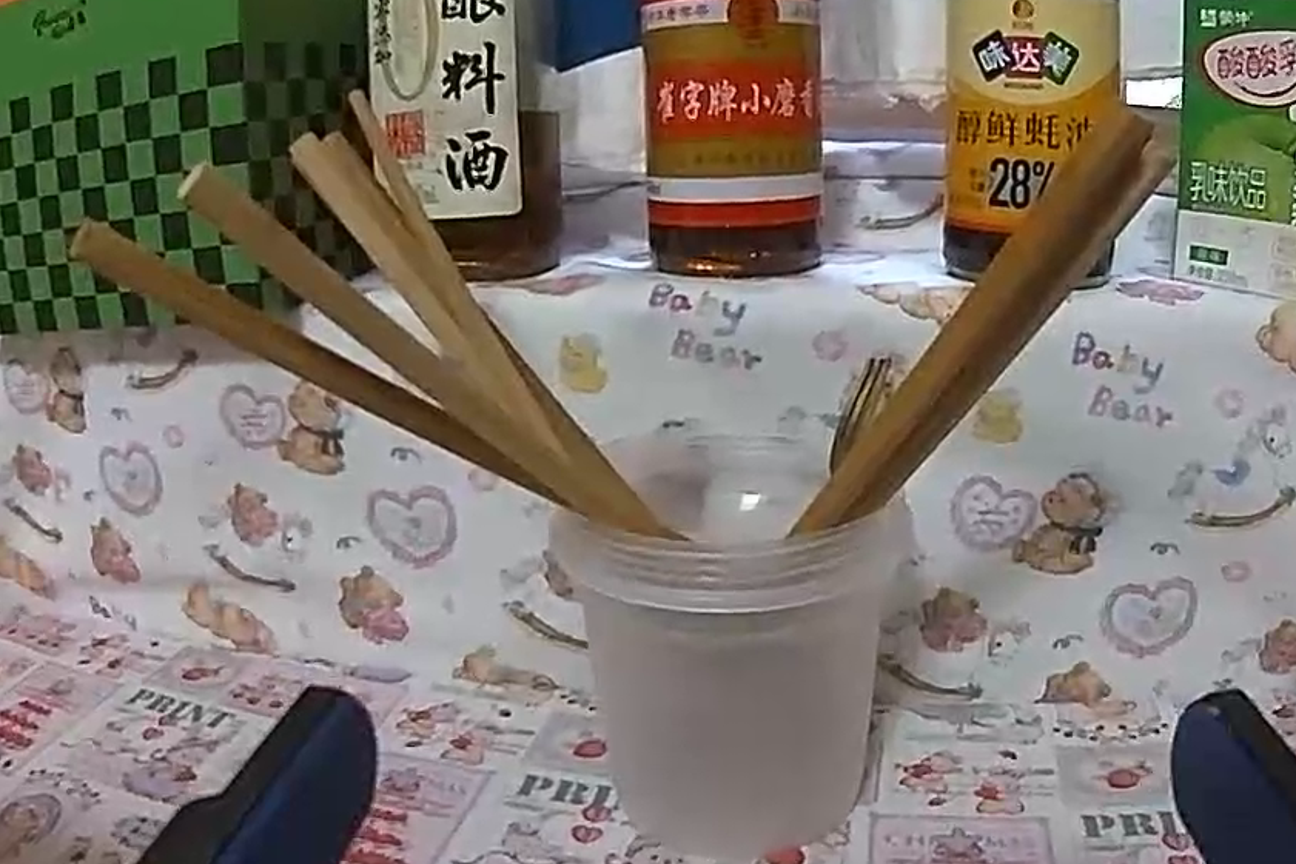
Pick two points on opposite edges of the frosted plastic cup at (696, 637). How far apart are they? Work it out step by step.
Real size ~ 7.8 cm
Edge pixels: (583, 614), (873, 674)
Size in the image = sqrt((873 - 583)**2 + (674 - 614)**2) = 296 px
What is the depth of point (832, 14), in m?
0.323
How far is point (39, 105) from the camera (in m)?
0.252
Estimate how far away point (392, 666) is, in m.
0.337
